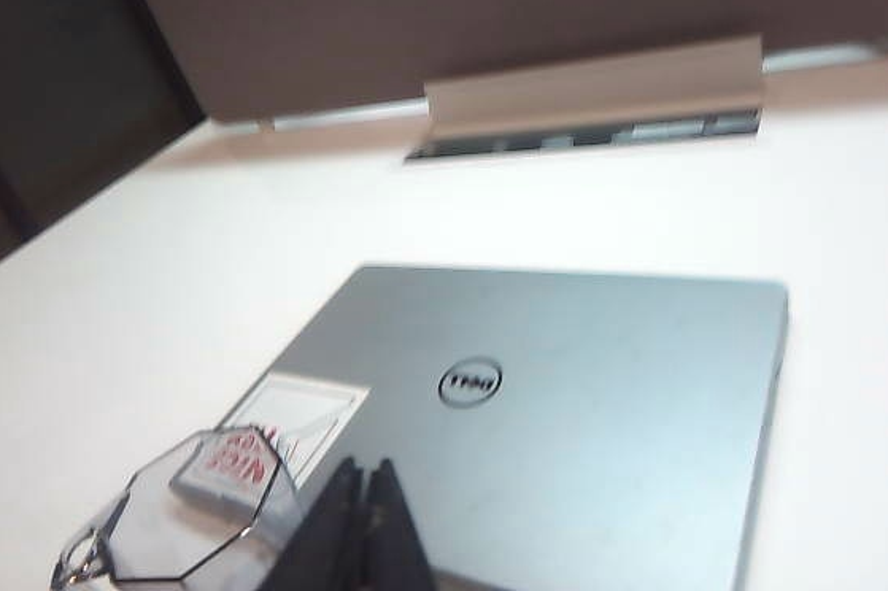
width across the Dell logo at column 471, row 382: 0.038 metres.
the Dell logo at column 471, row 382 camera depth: 0.438 metres.
